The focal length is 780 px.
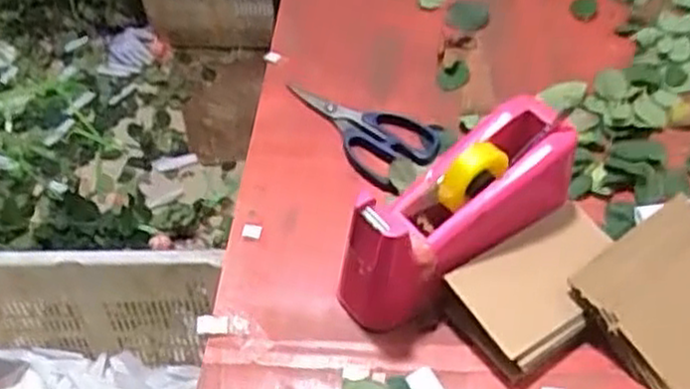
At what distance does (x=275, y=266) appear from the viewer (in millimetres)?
638

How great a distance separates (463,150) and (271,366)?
0.22m

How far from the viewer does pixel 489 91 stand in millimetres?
781

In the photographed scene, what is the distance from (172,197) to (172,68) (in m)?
0.40

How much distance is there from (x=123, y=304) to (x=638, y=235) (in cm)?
89.3

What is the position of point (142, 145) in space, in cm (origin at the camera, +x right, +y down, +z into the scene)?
(-45.8, -10.9, 177.0)

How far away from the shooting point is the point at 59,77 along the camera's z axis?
1.94m

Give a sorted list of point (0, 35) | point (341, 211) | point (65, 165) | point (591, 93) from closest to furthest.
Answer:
point (341, 211) → point (591, 93) → point (65, 165) → point (0, 35)

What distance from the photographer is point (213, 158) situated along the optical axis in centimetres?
175.1

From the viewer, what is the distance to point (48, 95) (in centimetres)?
187.7

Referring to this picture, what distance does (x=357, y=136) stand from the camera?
72.1 cm

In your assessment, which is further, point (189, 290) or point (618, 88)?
point (189, 290)

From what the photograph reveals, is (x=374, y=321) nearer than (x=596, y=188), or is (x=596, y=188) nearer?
(x=374, y=321)

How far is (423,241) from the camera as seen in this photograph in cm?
56.5

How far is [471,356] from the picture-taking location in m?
0.58

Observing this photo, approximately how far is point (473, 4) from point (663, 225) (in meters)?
0.40

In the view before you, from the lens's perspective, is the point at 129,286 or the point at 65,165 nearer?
the point at 129,286

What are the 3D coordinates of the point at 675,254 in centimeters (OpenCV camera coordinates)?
(25.3, 4.6, 59.1)

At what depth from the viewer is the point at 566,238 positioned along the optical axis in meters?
0.60

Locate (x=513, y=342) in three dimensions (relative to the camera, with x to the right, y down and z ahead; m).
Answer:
(0.122, 0.107, 0.555)

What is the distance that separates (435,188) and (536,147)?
0.08m

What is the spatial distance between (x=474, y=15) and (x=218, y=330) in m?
0.47

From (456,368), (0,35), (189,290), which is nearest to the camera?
(456,368)
